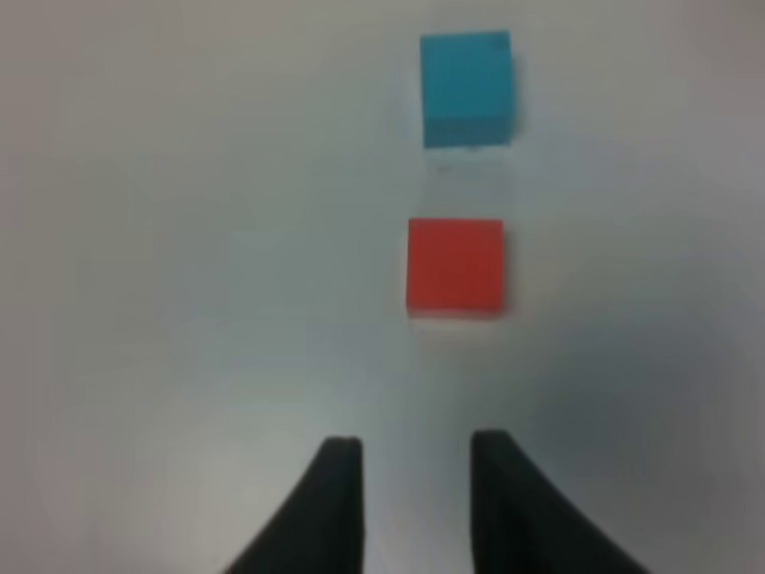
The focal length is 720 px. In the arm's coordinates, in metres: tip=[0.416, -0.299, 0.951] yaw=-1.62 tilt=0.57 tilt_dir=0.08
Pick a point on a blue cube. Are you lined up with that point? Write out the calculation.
Blue cube: pixel (465, 86)
Spot straight below the gripper: (429, 438)
Error right in the picture ≈ 0.019 m
Error up in the picture ≈ 0.154 m
Picture right, in the arm's axes = (cos(yaw), sin(yaw)) = (cos(-1.62), sin(-1.62)) = (-0.049, -0.999)
Picture up, in the arm's axes = (-sin(yaw), cos(yaw)) = (0.999, -0.049)
Move = error right × picture right + error up × picture up = 0.019 × (-0.049, -0.999) + 0.154 × (0.999, -0.049) = (0.153, -0.027) m
Target = tip + move = (0.416, -0.299) + (0.153, -0.027) = (0.569, -0.326) m
Distance to move = √(0.153² + (-0.027)²) = 0.155 m
Lined up (within 0.02 m)? 0.155 ≥ 0.02, so no
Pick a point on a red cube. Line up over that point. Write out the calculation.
Red cube: pixel (456, 264)
Spot straight below the gripper: (429, 438)
Error right in the picture ≈ 0.013 m
Error up in the picture ≈ 0.074 m
Picture right, in the arm's axes = (cos(yaw), sin(yaw)) = (cos(-1.62), sin(-1.62)) = (-0.049, -0.999)
Picture up, in the arm's axes = (-sin(yaw), cos(yaw)) = (0.999, -0.049)
Move = error right × picture right + error up × picture up = 0.013 × (-0.049, -0.999) + 0.074 × (0.999, -0.049) = (0.073, -0.017) m
Target = tip + move = (0.416, -0.299) + (0.073, -0.017) = (0.489, -0.316) m
Distance to move = √(0.073² + (-0.017)²) = 0.075 m
Lined up already (within 0.02 m)? 0.075 ≥ 0.02, so no
